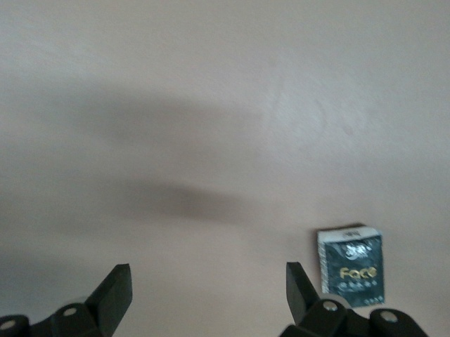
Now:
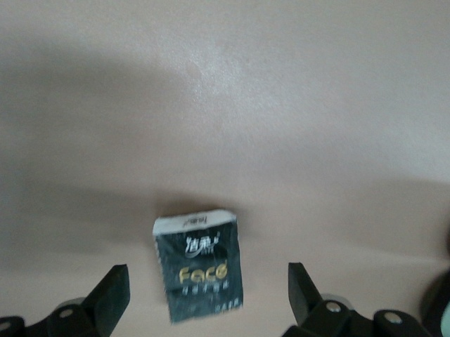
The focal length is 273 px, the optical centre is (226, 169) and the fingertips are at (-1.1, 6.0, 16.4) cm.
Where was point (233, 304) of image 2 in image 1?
[378, 299]
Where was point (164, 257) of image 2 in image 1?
[329, 258]
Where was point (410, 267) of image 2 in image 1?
out of view
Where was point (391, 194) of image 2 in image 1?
out of view
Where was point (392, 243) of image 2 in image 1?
out of view
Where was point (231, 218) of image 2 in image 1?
[378, 233]
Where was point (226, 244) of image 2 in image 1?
[375, 252]
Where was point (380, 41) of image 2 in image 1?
out of view
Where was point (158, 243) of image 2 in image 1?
[326, 248]
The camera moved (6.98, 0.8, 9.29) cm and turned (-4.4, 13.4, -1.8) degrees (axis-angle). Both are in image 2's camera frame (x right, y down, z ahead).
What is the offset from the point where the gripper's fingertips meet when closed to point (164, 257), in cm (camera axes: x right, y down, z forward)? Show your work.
Match in image 1: (329, 258)
Lens distortion: small
Without the rotation = (329, 258) rotated by (4.4, -13.4, 1.8) degrees = (257, 233)
Parallax in x = 257 - 164 = 93 px
Pixels from centre = 257 - 226 = 31 px
Depth = (focal length * move right - pixels from centre * move ahead) / parallax = (273 * 6.98 - 31 * 9.29) / 93 = (1905.54 - 287.99) / 93 = 1617.55 / 93 = 17.4 cm
Right of the camera = (x - centre x) * depth / focal length = (164 - 226) * 17.4 / 273 = -4.0 cm
Down from the camera = (y - centre y) * depth / focal length = (257 - 169) * 17.4 / 273 = 5.6 cm
From the fingertips = (right, down, depth) - fingertips = (-4.0, 5.6, 17.4) - (-1.1, 6.0, 16.4) = (-2.9, -0.4, 1.0) cm
Would closing now pinch that exact spot? maybe
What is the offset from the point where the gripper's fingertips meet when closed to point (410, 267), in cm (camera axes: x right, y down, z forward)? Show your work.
Match in image 1: out of view, so can't triangulate
Estimated depth ~ 25.3 cm
Right of the camera ~ 17.3 cm
Down from the camera ~ 9.2 cm
From the fingertips = (right, down, depth) - fingertips = (17.3, 9.2, 25.3) - (-1.1, 6.0, 16.4) = (18.4, 3.2, 8.9) cm
Would closing now pinch that exact spot? no
